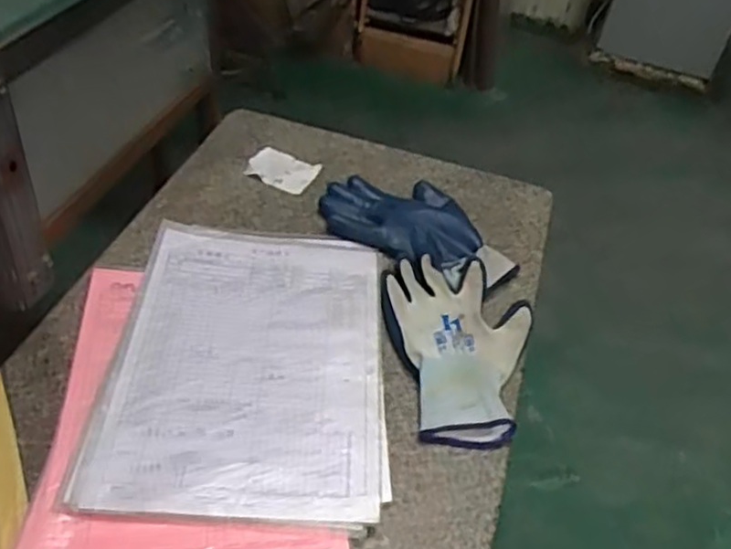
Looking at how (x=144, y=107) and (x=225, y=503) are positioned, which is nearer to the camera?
(x=225, y=503)

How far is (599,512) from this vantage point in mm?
1118

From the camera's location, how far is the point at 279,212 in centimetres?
77.3

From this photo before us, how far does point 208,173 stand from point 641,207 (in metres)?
1.39

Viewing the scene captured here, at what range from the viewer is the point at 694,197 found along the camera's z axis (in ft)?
6.24

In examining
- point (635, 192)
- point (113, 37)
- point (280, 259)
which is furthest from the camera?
point (635, 192)

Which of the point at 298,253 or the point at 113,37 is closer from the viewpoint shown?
the point at 113,37

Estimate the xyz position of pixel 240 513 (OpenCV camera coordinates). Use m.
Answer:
(-0.089, 0.170, 0.509)

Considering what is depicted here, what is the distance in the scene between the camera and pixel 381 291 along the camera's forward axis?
0.68 metres

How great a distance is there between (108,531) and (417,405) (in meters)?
0.25

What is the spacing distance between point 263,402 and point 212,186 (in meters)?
0.30

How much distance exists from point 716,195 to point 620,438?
0.97 metres

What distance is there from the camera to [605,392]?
1317mm

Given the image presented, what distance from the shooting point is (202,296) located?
2.159 ft

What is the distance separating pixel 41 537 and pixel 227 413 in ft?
0.51

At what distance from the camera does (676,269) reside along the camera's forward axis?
1.64m

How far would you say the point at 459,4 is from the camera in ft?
6.51

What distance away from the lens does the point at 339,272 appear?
0.70 meters

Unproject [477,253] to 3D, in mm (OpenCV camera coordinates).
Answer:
(115, -22, 734)

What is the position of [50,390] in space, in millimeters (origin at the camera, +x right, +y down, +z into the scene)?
(-252, 93, 575)

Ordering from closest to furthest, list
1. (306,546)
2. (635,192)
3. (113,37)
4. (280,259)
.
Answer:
(306,546), (113,37), (280,259), (635,192)

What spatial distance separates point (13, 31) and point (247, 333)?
0.30 metres

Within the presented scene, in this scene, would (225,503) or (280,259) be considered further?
(280,259)
